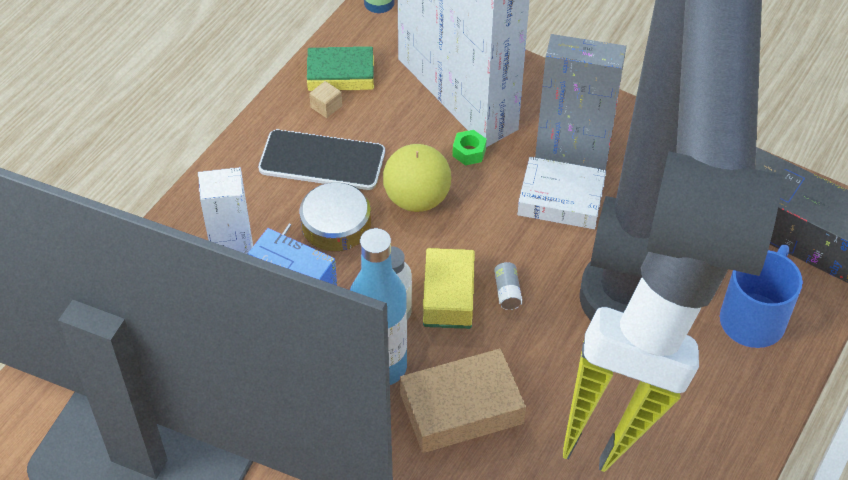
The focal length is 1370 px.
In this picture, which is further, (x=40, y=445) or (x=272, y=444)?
(x=40, y=445)

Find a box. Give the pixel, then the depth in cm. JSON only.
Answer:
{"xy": [462, 400], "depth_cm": 148.1}

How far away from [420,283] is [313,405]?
40.8 centimetres

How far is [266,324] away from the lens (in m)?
1.156

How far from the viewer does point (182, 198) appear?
1.697 m

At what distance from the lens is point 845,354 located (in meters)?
2.358

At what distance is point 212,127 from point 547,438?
53.76 inches

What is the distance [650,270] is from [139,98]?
1.822 metres

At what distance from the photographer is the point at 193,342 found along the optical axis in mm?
1236

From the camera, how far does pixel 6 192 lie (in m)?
1.163

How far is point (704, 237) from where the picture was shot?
102.5 centimetres

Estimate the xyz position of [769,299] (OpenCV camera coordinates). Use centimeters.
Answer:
(40.3, 6.9, 160.3)

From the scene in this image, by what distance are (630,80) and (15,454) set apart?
1624 millimetres

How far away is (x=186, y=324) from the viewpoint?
1214 mm

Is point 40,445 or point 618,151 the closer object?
point 40,445

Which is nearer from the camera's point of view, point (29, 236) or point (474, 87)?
point (29, 236)

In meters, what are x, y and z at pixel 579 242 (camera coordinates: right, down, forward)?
(0.188, 0.003, 1.657)

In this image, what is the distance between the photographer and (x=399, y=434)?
1.498 meters
